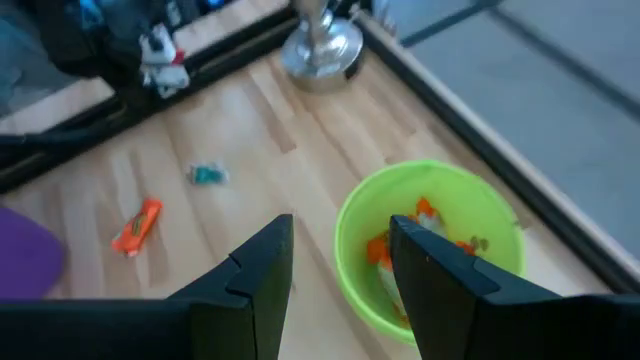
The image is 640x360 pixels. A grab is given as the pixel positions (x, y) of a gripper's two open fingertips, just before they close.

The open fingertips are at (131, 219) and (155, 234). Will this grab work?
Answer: Yes

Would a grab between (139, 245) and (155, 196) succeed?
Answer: No

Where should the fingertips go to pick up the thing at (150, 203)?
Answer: [[127, 218], [159, 238]]

